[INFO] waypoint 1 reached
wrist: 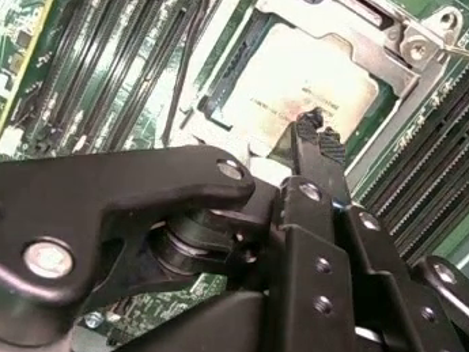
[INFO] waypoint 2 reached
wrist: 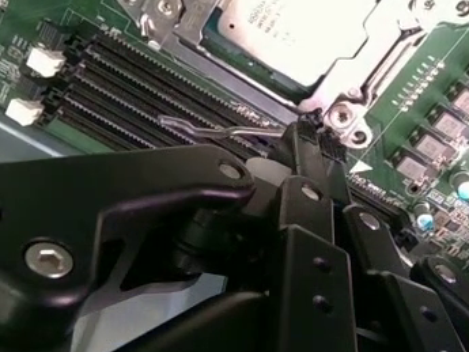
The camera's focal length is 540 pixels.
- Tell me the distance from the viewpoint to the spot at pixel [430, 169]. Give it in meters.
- 0.20 m
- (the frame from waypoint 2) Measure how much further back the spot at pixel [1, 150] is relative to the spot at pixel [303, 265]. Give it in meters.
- 0.10 m
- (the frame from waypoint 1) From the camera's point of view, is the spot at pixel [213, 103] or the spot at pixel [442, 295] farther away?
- the spot at pixel [213, 103]
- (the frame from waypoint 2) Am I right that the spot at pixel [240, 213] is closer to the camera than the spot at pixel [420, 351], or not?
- no
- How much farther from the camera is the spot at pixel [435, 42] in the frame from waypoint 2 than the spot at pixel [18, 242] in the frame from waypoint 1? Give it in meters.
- 0.11 m
